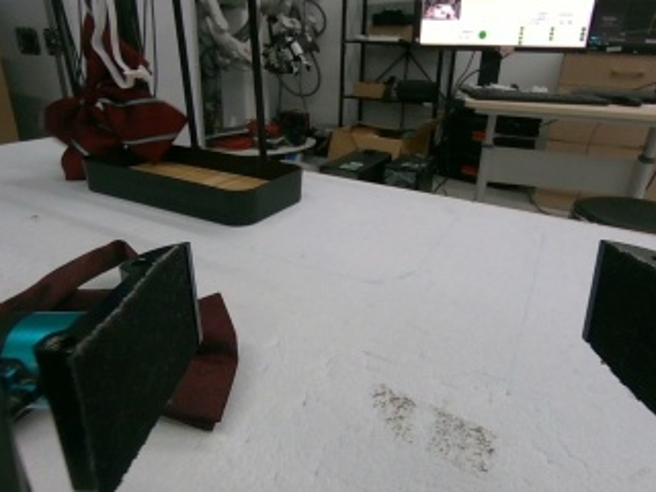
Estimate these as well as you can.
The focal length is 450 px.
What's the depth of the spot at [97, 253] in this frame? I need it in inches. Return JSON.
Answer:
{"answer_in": 9.9}
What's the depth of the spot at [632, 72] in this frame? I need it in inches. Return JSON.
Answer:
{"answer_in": 78.8}
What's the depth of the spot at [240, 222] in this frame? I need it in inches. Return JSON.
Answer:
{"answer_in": 14.1}
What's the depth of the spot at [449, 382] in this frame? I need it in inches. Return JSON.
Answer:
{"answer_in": 7.7}
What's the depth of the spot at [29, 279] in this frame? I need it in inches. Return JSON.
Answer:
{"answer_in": 10.7}
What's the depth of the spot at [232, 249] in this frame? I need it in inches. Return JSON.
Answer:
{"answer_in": 12.6}
